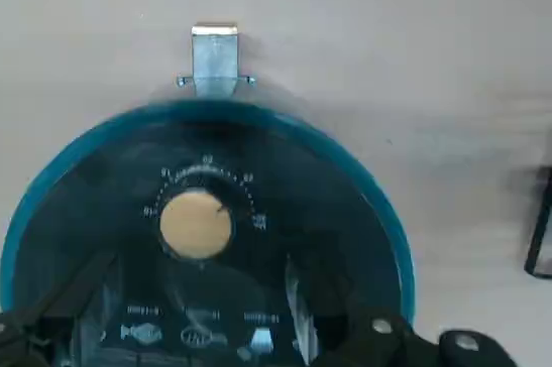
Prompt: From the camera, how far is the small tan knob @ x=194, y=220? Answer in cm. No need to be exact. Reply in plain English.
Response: Roughly 16cm from the viewpoint.

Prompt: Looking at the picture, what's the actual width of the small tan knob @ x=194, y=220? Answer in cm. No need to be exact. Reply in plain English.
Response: My estimate is 3cm.

